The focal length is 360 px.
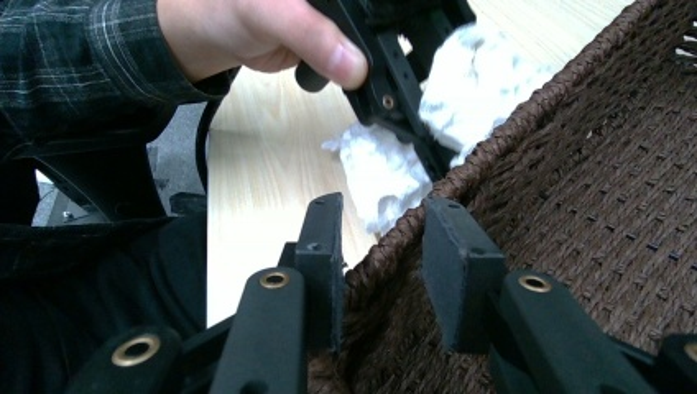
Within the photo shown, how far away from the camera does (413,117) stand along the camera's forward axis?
0.527 ft

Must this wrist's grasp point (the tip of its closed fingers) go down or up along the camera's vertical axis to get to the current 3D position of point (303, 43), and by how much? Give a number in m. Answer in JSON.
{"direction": "up", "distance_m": 0.075}

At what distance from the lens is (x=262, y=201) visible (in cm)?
28.1

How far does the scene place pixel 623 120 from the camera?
0.839ft

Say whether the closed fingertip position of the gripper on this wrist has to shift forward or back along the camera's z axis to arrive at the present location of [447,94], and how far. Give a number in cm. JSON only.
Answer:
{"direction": "forward", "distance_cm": 4.0}

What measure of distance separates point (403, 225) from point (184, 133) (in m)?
1.421

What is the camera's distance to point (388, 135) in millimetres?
191

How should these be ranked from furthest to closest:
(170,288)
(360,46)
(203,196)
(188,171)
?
1. (188,171)
2. (203,196)
3. (170,288)
4. (360,46)

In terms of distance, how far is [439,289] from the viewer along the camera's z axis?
0.088 m

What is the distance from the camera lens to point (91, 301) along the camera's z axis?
29.4 centimetres

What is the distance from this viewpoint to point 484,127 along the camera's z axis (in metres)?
0.152

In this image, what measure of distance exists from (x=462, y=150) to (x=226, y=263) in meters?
0.179

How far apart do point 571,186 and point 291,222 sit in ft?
0.633

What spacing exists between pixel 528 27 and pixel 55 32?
0.414m

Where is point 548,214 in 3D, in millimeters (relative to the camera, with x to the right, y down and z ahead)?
(127, 10, 225)

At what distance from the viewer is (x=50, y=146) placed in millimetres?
321

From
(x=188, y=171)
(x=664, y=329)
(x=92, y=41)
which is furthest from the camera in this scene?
(x=188, y=171)

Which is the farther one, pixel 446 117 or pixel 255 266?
pixel 255 266

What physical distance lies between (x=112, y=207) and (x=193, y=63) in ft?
0.923

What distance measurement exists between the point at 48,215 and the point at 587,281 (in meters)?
1.382

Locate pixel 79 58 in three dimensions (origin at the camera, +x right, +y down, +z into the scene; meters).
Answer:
(-0.182, -0.095, 0.241)

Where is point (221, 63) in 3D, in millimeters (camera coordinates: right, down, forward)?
(-80, -86, 224)

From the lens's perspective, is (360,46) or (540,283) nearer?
(540,283)

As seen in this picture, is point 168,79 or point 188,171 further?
point 188,171

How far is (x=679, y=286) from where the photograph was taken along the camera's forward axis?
19.0 cm

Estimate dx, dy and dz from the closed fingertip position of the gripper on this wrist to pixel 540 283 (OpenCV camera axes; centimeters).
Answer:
(2.8, 0.8, -4.4)

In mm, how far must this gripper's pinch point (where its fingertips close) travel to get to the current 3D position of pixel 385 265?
20
